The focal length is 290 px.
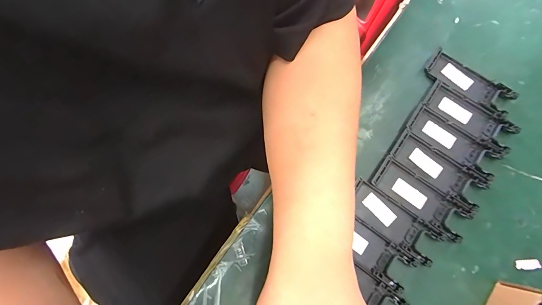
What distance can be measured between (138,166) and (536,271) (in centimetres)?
41.1

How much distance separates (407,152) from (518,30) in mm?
224

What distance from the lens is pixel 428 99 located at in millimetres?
350

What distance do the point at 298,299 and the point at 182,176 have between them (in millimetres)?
159

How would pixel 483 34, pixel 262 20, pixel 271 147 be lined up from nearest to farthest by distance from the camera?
pixel 262 20, pixel 271 147, pixel 483 34

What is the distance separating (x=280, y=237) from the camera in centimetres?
24.4

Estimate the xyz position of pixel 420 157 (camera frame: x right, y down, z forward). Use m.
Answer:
(0.167, 0.005, 0.342)

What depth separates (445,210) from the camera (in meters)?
0.327

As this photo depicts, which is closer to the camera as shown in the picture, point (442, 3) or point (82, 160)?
point (82, 160)

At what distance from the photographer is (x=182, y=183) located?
295 millimetres

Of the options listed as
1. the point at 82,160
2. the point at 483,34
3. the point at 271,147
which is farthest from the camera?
the point at 483,34

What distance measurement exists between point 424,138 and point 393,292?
0.557 feet

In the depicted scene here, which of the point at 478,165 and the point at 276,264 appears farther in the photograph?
the point at 478,165

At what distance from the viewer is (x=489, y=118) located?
13.95 inches

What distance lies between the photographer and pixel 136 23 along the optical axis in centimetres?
18.4

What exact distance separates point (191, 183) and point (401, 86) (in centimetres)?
27.6

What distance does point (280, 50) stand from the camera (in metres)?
0.293

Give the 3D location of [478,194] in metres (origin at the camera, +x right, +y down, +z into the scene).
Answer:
(0.220, 0.044, 0.333)

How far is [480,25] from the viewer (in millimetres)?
387

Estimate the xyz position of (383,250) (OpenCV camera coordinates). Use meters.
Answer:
(0.114, 0.101, 0.315)

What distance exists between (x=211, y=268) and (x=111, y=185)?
131 millimetres

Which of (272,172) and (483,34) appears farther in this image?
(483,34)

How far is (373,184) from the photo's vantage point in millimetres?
327
